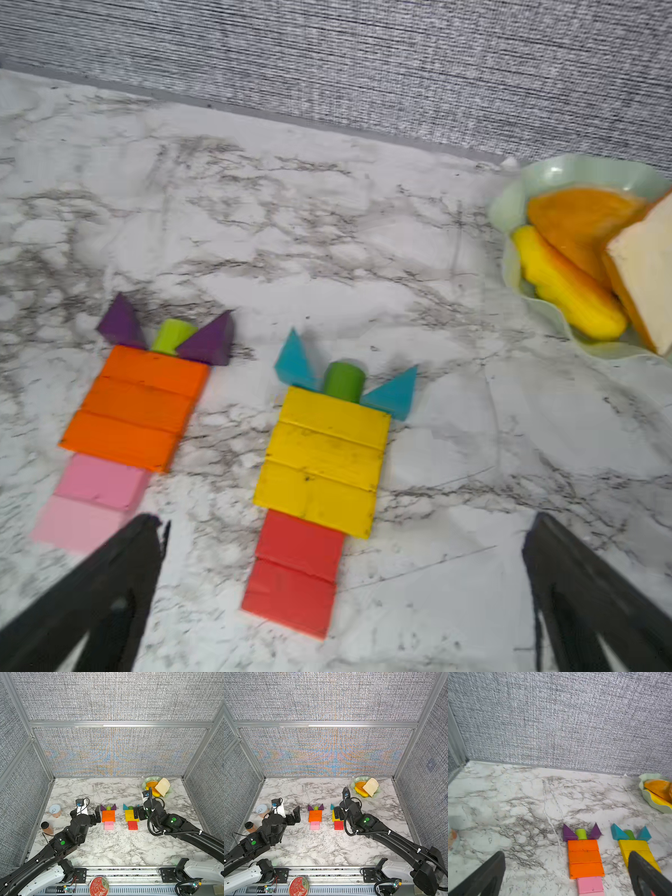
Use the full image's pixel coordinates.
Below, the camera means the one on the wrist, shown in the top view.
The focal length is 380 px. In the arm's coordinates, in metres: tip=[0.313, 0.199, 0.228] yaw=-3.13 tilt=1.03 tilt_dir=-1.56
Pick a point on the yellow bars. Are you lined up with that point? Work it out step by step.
Yellow bars: pixel (326, 459)
Going straight down, the gripper lands at: (346, 571)
Gap right in the picture: about -0.017 m
Gap up in the picture: about 0.071 m
Picture right, in the arm's axes = (cos(yaw), sin(yaw)) = (cos(-3.13), sin(-3.13)) = (-1.000, -0.012)
Picture up, in the arm's axes = (-sin(yaw), cos(yaw)) = (0.012, -1.000)
Move = gap right * picture right + gap up * picture up = -0.017 * (-1.000, -0.012) + 0.071 * (0.012, -1.000) = (0.018, -0.071) m
Goal = tip + move = (0.313, 0.199) + (0.018, -0.071) = (0.331, 0.128) m
Length of the move = sqrt(0.018^2 + (-0.071)^2) = 0.073 m
Lined up (within 0.02 m)? 0.073 >= 0.02, so no
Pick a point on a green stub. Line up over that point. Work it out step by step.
Green stub: pixel (343, 378)
Going straight down, the gripper lands at: (346, 571)
Gap right in the picture: about -0.004 m
Gap up in the picture: about 0.136 m
Picture right, in the arm's axes = (cos(yaw), sin(yaw)) = (cos(-3.13), sin(-3.13)) = (-1.000, -0.012)
Picture up, in the arm's axes = (-sin(yaw), cos(yaw)) = (0.012, -1.000)
Move = gap right * picture right + gap up * picture up = -0.004 * (-1.000, -0.012) + 0.136 * (0.012, -1.000) = (0.006, -0.136) m
Goal = tip + move = (0.313, 0.199) + (0.006, -0.136) = (0.319, 0.063) m
Length of the move = sqrt(0.006^2 + (-0.136)^2) = 0.136 m
Already lined up (within 0.02 m)? 0.136 >= 0.02, so no
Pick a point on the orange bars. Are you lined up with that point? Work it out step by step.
Orange bars: pixel (140, 406)
Going straight down, the gripper lands at: (346, 571)
Gap right in the picture: about -0.177 m
Gap up in the picture: about 0.110 m
Picture right, in the arm's axes = (cos(yaw), sin(yaw)) = (cos(-3.13), sin(-3.13)) = (-1.000, -0.012)
Picture up, in the arm's axes = (-sin(yaw), cos(yaw)) = (0.012, -1.000)
Move = gap right * picture right + gap up * picture up = -0.177 * (-1.000, -0.012) + 0.110 * (0.012, -1.000) = (0.178, -0.108) m
Goal = tip + move = (0.313, 0.199) + (0.178, -0.108) = (0.491, 0.091) m
Length of the move = sqrt(0.178^2 + (-0.108)^2) = 0.208 m
Lined up (within 0.02 m)? 0.208 >= 0.02, so no
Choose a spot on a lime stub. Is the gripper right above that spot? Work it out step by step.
Lime stub: pixel (170, 337)
Going straight down, the gripper lands at: (346, 571)
Gap right in the picture: about -0.166 m
Gap up in the picture: about 0.173 m
Picture right, in the arm's axes = (cos(yaw), sin(yaw)) = (cos(-3.13), sin(-3.13)) = (-1.000, -0.012)
Picture up, in the arm's axes = (-sin(yaw), cos(yaw)) = (0.012, -1.000)
Move = gap right * picture right + gap up * picture up = -0.166 * (-1.000, -0.012) + 0.173 * (0.012, -1.000) = (0.168, -0.171) m
Goal = tip + move = (0.313, 0.199) + (0.168, -0.171) = (0.481, 0.028) m
Length of the move = sqrt(0.168^2 + (-0.171)^2) = 0.240 m
Lined up (within 0.02 m)? 0.240 >= 0.02, so no
